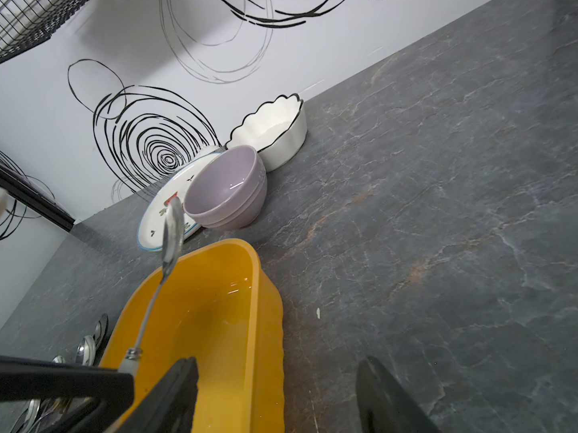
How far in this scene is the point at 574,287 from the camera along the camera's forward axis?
167 mm

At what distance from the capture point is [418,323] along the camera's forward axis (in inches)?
7.62

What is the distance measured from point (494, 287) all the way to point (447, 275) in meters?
0.028

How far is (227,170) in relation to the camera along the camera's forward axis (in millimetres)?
377

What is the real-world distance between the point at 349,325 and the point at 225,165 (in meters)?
0.259

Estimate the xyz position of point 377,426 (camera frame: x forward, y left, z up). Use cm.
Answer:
(8.5, -2.7, -6.1)

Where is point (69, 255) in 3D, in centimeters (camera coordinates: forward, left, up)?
(63.8, 54.6, -9.0)

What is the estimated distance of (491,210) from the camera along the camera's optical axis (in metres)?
0.218

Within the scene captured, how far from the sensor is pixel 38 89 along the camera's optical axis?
1.817 ft

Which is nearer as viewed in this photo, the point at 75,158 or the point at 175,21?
the point at 175,21

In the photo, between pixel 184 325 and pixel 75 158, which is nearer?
pixel 184 325

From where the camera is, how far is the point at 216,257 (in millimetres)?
269

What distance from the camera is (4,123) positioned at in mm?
612

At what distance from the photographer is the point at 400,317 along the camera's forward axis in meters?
0.201

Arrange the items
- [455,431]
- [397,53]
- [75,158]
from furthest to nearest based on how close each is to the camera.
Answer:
[75,158], [397,53], [455,431]

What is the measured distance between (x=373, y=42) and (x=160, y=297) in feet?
1.610

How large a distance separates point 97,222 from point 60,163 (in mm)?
180

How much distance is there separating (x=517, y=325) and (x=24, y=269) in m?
1.003

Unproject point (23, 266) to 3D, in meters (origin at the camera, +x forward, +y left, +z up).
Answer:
(0.689, 0.719, -0.127)

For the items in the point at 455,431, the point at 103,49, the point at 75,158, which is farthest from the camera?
the point at 75,158

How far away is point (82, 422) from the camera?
12.1 cm

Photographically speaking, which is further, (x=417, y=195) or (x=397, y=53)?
(x=397, y=53)

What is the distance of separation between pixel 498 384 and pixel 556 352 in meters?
0.034
